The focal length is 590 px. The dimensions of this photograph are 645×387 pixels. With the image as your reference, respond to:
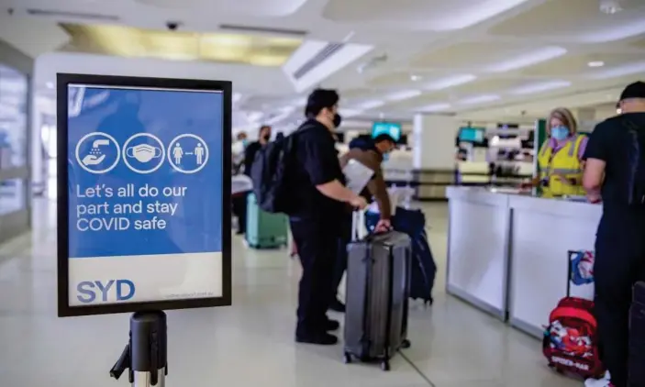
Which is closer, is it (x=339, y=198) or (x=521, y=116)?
(x=339, y=198)

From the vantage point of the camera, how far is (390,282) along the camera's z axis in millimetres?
3363

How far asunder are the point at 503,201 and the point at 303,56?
6603 millimetres

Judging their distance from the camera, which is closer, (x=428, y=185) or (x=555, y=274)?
(x=555, y=274)

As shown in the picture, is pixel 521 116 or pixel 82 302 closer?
pixel 82 302

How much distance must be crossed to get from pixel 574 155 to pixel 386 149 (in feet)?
4.89

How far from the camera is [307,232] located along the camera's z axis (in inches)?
143

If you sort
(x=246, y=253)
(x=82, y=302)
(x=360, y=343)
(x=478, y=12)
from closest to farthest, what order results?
(x=82, y=302)
(x=360, y=343)
(x=478, y=12)
(x=246, y=253)

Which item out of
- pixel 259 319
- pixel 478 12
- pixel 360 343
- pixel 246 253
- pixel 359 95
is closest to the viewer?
pixel 360 343

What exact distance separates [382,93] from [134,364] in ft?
39.6

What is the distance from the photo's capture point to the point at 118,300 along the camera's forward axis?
4.87 feet

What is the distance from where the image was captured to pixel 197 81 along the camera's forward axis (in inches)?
60.5

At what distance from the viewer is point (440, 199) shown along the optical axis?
17.5 meters

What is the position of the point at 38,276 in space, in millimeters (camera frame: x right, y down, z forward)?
(-2824, 827, 5891)

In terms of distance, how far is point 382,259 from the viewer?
3.34 meters

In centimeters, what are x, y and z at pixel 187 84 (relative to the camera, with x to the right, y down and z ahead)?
(-35, -28, 154)

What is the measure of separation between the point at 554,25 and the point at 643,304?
462 centimetres

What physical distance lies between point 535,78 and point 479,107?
5.26m

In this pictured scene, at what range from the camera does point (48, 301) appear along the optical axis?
486cm

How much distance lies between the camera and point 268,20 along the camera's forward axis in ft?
19.6

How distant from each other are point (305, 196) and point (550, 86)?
8938 millimetres

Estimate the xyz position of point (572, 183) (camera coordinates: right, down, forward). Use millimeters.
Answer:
(1990, -77, 4699)

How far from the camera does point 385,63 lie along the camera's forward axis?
8.38m
